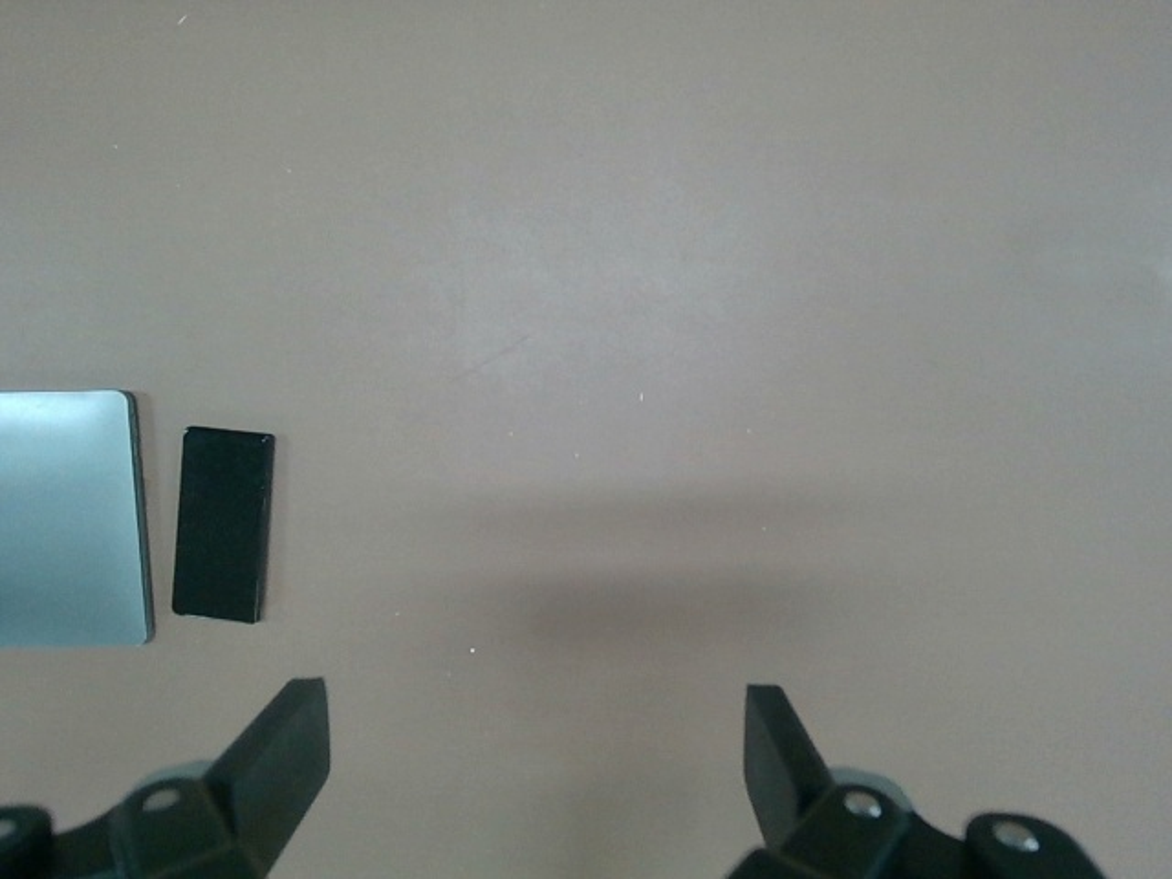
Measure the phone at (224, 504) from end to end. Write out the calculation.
Actual size ≈ 15.4 cm
Edges: (217, 617), (230, 431)
Size in pixels = √((230 − 217)² + (617 − 431)²) = 186 px
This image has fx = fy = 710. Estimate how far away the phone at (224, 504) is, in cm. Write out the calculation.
Distance from the camera = focal length × actual size / size in pixels = 710 × 15.4 / 186 = 58.8 cm
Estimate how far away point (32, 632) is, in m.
0.584
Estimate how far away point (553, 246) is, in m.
0.555
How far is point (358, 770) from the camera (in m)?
0.599
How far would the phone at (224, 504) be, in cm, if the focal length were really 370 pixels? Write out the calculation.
Distance from the camera = focal length × actual size / size in pixels = 370 × 15.4 / 186 = 30.6 cm
